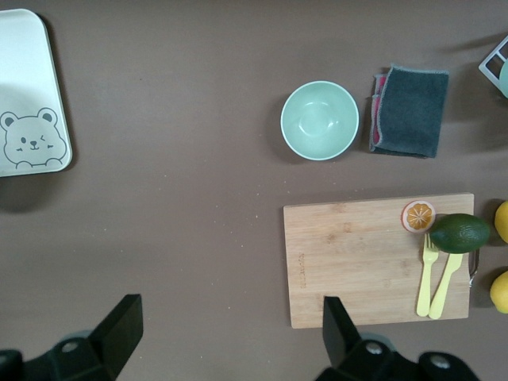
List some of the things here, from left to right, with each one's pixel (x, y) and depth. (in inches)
1. white bear tray: [34, 135], 21.4 in
2. mint green bowl: [319, 120], 20.1 in
3. wooden cutting board: [360, 253], 21.6 in
4. folded dark teal cloth: [408, 105], 19.5 in
5. orange slice: [418, 216], 20.9 in
6. yellow fork: [430, 255], 21.1 in
7. green avocado: [452, 232], 18.9 in
8. yellow knife: [453, 263], 21.4 in

